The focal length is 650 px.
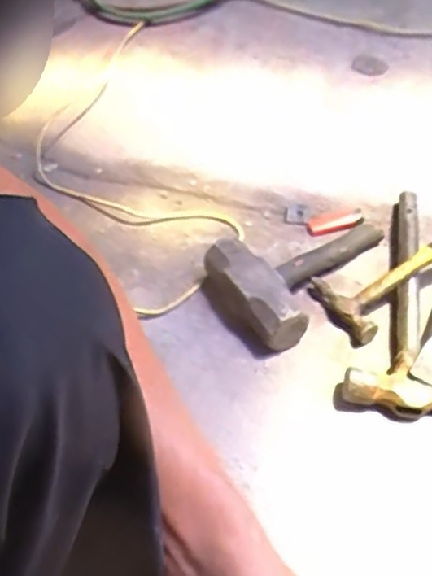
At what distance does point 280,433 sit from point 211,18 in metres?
0.74

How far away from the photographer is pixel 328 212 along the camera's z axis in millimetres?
930

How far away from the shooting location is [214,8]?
1.16m

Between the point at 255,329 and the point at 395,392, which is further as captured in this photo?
the point at 255,329

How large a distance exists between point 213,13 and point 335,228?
49.8cm

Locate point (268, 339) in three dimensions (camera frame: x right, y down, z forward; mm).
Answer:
(62, 60, 766)

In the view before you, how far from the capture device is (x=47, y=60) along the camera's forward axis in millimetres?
1210

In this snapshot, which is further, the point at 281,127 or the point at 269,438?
the point at 281,127

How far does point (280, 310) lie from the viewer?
29.61 inches

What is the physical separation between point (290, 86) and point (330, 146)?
5.46 inches

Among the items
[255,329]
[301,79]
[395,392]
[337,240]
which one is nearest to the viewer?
[395,392]

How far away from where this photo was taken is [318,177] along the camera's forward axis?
124.7 cm

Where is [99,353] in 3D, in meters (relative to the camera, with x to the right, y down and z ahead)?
(-0.038, 0.022, 0.215)

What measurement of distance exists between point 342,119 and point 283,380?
58.2 centimetres

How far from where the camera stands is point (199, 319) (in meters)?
0.81

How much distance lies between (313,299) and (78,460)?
641 mm

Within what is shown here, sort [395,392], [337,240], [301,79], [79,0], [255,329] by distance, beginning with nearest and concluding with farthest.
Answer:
[395,392]
[255,329]
[337,240]
[301,79]
[79,0]

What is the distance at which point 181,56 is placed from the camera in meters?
1.12

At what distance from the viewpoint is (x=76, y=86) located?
1.16m

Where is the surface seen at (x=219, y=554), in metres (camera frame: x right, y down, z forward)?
(0.001, 0.117, 0.289)

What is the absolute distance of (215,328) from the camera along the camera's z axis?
31.76 inches

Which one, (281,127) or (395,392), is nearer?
(395,392)

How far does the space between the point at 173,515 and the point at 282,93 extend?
0.97 meters
